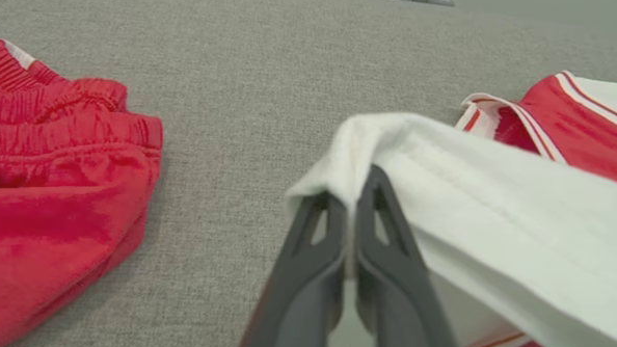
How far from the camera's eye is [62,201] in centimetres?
18.0

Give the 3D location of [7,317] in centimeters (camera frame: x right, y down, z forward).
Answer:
(-9.4, 4.5, 16.4)

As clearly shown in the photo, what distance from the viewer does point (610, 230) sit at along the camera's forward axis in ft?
0.363

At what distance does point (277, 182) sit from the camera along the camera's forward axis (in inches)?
9.36

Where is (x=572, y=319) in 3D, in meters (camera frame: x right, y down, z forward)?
(0.052, 0.029, 0.099)

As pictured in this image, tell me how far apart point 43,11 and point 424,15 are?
0.271 metres

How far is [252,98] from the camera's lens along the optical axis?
0.912 ft

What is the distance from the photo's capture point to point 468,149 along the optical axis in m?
0.110

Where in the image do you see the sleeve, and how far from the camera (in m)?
(554,252), 0.106 m

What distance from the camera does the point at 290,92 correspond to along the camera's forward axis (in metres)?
0.284

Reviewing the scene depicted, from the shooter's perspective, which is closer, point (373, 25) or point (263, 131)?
point (263, 131)

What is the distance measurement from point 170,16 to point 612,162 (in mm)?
281

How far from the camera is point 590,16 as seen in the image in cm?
74.5

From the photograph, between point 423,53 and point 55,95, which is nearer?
point 55,95

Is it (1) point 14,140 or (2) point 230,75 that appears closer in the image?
(1) point 14,140

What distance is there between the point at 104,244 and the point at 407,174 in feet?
0.402

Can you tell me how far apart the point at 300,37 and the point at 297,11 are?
43mm

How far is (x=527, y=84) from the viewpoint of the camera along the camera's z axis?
322mm
